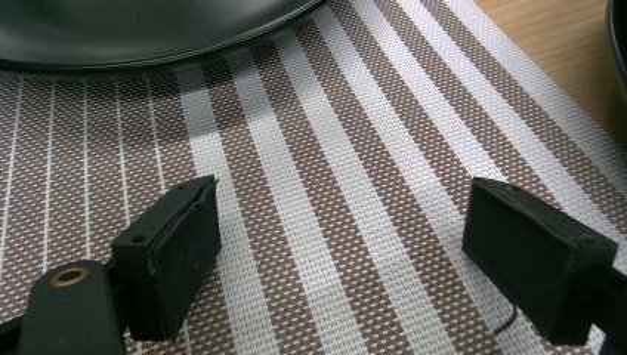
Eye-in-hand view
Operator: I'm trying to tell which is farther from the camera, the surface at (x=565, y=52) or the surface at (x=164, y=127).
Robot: surface at (x=565, y=52)
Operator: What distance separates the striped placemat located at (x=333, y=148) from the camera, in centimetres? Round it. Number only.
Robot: 12
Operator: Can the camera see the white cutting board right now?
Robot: No
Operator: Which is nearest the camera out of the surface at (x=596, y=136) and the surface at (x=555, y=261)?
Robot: surface at (x=555, y=261)
